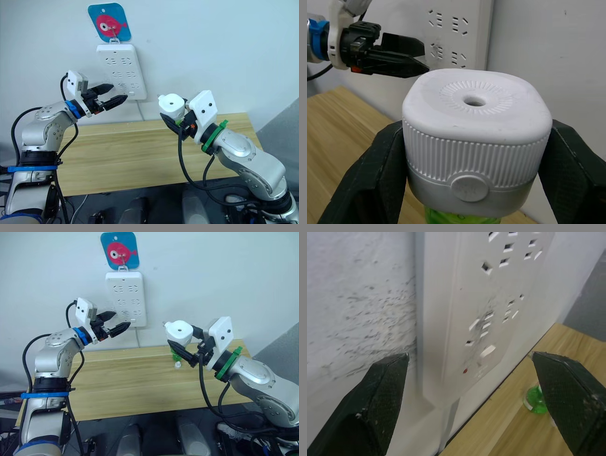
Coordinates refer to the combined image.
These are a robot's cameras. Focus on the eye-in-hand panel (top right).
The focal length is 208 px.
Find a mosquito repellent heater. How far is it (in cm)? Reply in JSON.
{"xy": [475, 134], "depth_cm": 6.4}
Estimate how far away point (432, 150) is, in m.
0.068
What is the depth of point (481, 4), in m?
0.205
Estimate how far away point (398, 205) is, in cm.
7.4
